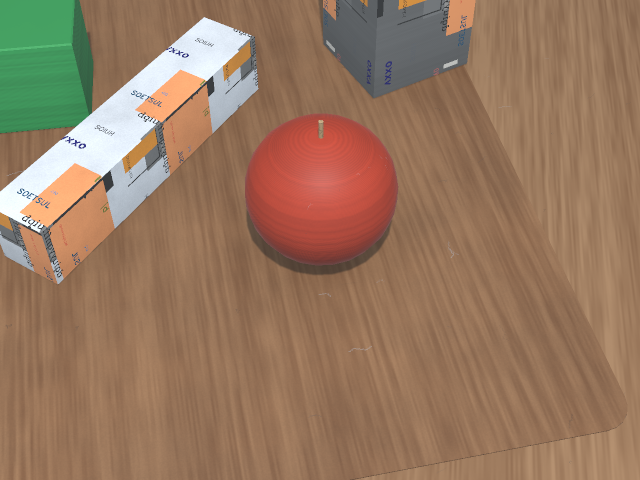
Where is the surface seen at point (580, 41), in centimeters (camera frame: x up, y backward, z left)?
(13.5, -65.3, -17.7)

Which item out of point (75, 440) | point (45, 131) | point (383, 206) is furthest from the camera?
point (45, 131)

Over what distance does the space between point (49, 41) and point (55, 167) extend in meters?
0.087

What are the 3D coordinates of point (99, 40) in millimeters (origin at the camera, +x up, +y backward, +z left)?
(136, -656, 150)

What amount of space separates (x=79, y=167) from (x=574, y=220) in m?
0.275

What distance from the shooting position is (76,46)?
569mm

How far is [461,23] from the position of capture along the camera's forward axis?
1.992 feet

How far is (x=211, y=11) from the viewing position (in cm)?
67.7

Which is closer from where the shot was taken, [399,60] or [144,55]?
[399,60]

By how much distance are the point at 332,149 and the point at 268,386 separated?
12.1cm

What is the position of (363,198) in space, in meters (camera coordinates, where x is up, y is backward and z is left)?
(0.020, -0.475, -0.021)

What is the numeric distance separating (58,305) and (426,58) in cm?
27.6

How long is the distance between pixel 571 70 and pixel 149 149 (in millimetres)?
284

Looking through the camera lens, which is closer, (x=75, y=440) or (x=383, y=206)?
(x=75, y=440)

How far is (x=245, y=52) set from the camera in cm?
58.7

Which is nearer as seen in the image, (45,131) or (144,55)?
(45,131)

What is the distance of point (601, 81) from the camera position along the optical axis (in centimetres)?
62.5

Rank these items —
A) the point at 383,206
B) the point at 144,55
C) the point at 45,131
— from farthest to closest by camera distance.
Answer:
the point at 144,55, the point at 45,131, the point at 383,206

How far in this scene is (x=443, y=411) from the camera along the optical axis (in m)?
0.461

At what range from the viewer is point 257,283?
1.687 ft

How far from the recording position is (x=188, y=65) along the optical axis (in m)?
0.570

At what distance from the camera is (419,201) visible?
55.4cm

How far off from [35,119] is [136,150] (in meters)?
0.099
